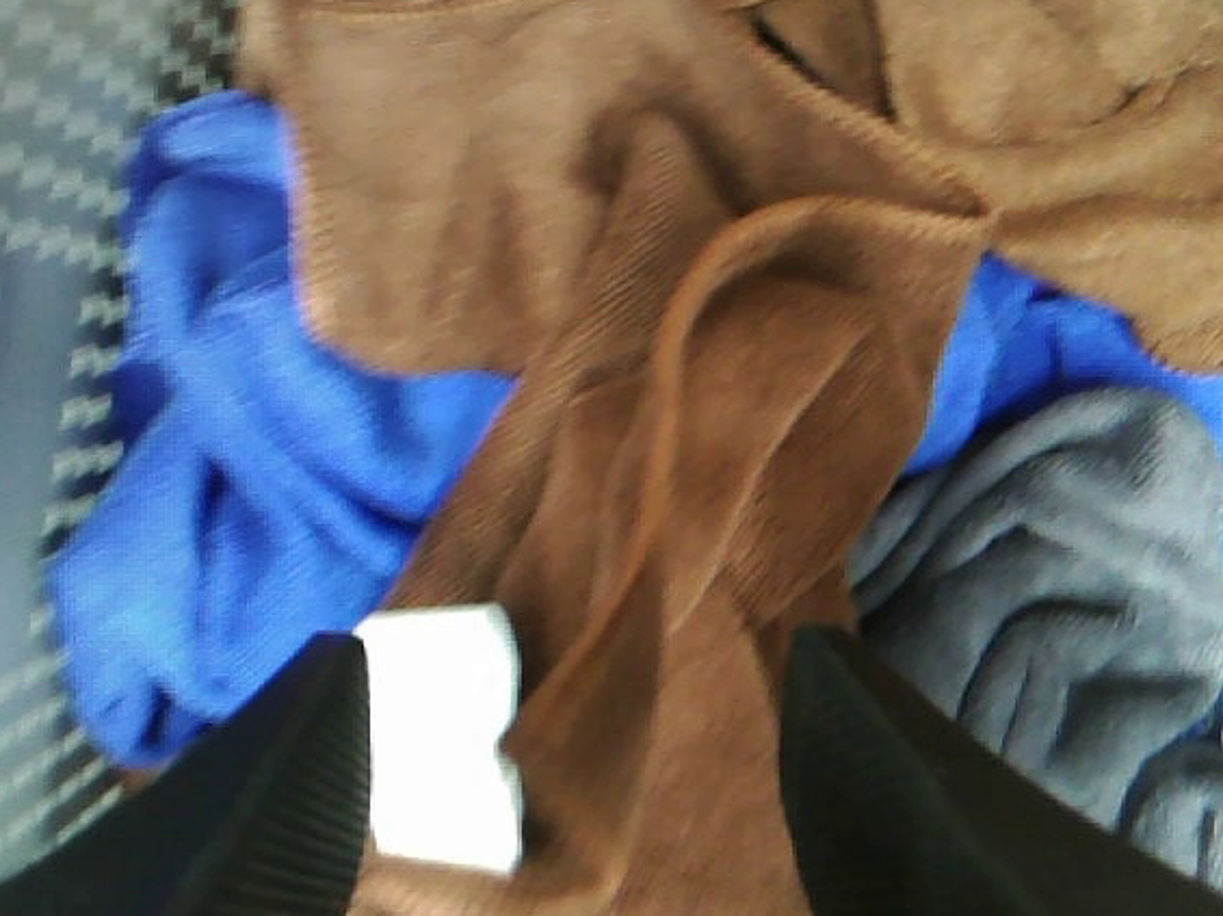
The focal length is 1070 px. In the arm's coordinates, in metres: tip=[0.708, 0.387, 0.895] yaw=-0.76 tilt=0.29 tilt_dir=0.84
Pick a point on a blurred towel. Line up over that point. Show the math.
Blurred towel: pixel (685, 564)
Spot straight below the gripper: (568, 622)
Offset right in the image ~ 0.019 m
Offset up in the image ~ 0.007 m
Image right, in the arm's axes = (cos(yaw), sin(yaw)) = (cos(-0.76), sin(-0.76)) = (0.725, -0.689)
Image up, in the arm's axes = (-sin(yaw), cos(yaw)) = (0.689, 0.725)
Move = offset right * image right + offset up * image up = 0.019 * (0.725, -0.689) + 0.007 * (0.689, 0.725) = (0.019, -0.008) m
Target = tip + move = (0.708, 0.387) + (0.019, -0.008) = (0.727, 0.379) m
Distance to move = sqrt(0.019**2 + (-0.008)**2) = 0.021 m
Lined up already (within 0.02 m)? 0.021 >= 0.02, so no
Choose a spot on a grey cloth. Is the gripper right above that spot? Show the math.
Grey cloth: pixel (1063, 564)
Spot straight below the gripper: (568, 622)
Offset right in the image ~ 0.100 m
Offset up in the image ~ -0.001 m
Image right, in the arm's axes = (cos(yaw), sin(yaw)) = (cos(-0.76), sin(-0.76)) = (0.725, -0.689)
Image up, in the arm's axes = (-sin(yaw), cos(yaw)) = (0.689, 0.725)
Move = offset right * image right + offset up * image up = 0.100 * (0.725, -0.689) + (-0.001) * (0.689, 0.725) = (0.072, -0.070) m
Target = tip + move = (0.708, 0.387) + (0.072, -0.070) = (0.780, 0.317) m
Distance to move = sqrt(0.072**2 + (-0.070)**2) = 0.100 m
Lined up (within 0.02 m)? 0.100 >= 0.02, so no
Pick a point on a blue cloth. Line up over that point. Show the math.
Blue cloth: pixel (232, 518)
Spot straight below the gripper: (568, 622)
Offset right in the image ~ -0.066 m
Offset up in the image ~ 0.006 m
Image right, in the arm's axes = (cos(yaw), sin(yaw)) = (cos(-0.76), sin(-0.76)) = (0.725, -0.689)
Image up, in the arm's axes = (-sin(yaw), cos(yaw)) = (0.689, 0.725)
Move = offset right * image right + offset up * image up = -0.066 * (0.725, -0.689) + 0.006 * (0.689, 0.725) = (-0.044, 0.050) m
Target = tip + move = (0.708, 0.387) + (-0.044, 0.050) = (0.664, 0.437) m
Distance to move = sqrt((-0.044)**2 + 0.050**2) = 0.067 m
Lined up already (within 0.02 m)? 0.067 >= 0.02, so no
